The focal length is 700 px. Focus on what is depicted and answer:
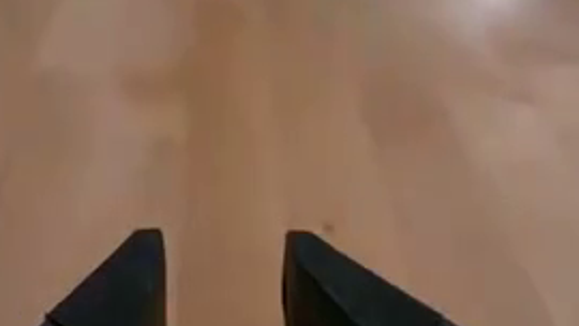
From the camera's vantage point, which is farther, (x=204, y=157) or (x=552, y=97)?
(x=552, y=97)

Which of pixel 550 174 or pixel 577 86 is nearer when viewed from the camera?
pixel 550 174

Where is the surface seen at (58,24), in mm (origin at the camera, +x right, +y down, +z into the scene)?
(-138, -83, 400)

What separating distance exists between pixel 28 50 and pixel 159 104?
3.66 inches

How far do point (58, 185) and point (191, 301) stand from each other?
0.084 m

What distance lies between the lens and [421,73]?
398 millimetres

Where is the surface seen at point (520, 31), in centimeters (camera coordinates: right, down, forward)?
(13.4, -7.9, 44.9)

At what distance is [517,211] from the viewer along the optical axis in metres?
0.314

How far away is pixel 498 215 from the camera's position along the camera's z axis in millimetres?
310

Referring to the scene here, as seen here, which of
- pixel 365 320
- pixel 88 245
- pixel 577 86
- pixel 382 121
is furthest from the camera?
pixel 577 86

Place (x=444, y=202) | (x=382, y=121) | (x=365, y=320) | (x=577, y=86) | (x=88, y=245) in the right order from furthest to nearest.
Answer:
(x=577, y=86) → (x=382, y=121) → (x=444, y=202) → (x=88, y=245) → (x=365, y=320)

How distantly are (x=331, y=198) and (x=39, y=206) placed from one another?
0.402 ft

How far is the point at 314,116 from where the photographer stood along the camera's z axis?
0.352m

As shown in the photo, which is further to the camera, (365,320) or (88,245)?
(88,245)

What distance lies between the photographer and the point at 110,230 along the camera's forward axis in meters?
0.272

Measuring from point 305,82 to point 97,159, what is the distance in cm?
12.5

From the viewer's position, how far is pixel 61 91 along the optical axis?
34.6 centimetres

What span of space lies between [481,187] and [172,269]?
0.143 meters

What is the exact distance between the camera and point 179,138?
0.326 meters

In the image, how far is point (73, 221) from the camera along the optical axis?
272 mm

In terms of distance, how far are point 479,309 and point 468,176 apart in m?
0.078

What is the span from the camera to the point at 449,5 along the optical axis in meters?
0.468

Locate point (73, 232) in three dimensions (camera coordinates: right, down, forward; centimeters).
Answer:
(-8.6, 2.8, 26.8)
